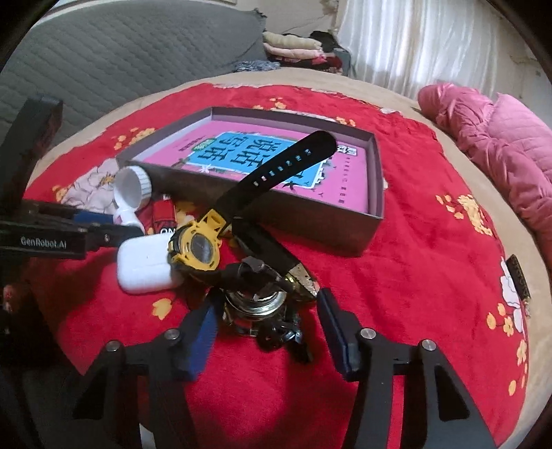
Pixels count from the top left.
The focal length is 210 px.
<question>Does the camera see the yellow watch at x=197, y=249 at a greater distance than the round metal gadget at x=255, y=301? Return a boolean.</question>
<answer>true</answer>
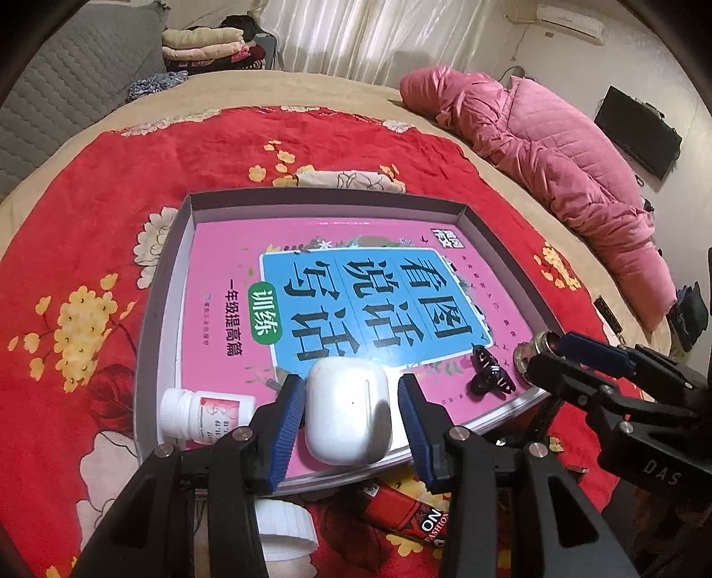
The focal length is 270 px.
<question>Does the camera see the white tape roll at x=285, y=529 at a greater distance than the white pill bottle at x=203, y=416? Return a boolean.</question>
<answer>false</answer>
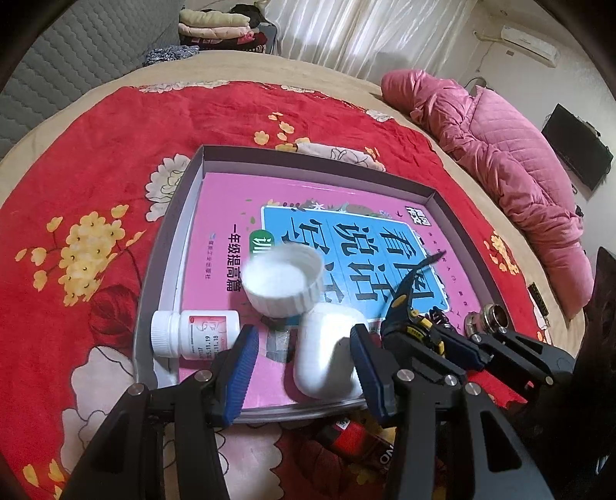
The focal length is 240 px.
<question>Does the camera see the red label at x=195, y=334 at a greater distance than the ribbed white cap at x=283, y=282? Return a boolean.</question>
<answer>false</answer>
